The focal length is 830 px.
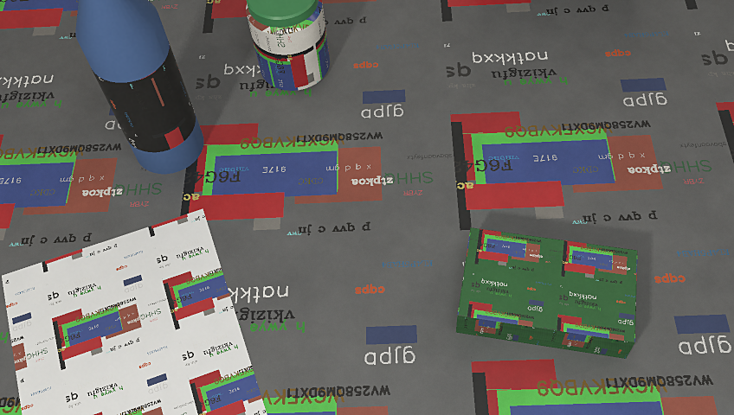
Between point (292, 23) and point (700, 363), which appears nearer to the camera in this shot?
point (700, 363)

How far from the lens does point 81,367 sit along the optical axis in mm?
783

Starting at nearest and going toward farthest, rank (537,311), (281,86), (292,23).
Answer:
(537,311)
(292,23)
(281,86)

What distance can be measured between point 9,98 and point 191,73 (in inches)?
8.34

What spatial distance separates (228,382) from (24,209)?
305 mm

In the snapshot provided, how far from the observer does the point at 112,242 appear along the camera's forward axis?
0.853 m

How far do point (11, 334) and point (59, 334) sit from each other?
4.7cm

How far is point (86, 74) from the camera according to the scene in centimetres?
97.7

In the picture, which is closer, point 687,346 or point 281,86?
point 687,346

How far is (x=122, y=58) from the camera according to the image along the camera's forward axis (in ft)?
2.434

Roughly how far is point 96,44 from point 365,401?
15.62 inches

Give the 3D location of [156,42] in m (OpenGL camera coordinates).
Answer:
(-0.191, 0.150, -0.757)

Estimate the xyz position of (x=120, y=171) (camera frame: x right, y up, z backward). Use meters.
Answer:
(-0.266, 0.039, -0.900)

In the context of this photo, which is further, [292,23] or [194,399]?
[292,23]

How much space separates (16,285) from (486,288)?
465mm

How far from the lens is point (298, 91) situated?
94.6cm

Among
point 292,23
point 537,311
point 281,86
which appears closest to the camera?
point 537,311

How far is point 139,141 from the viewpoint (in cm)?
84.8

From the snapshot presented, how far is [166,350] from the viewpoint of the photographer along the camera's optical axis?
78.7cm

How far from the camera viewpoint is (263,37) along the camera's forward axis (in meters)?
0.875

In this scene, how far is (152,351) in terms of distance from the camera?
2.584ft

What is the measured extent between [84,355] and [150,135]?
224mm

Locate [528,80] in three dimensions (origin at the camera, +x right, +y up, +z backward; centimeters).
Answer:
(18.1, 14.2, -93.6)
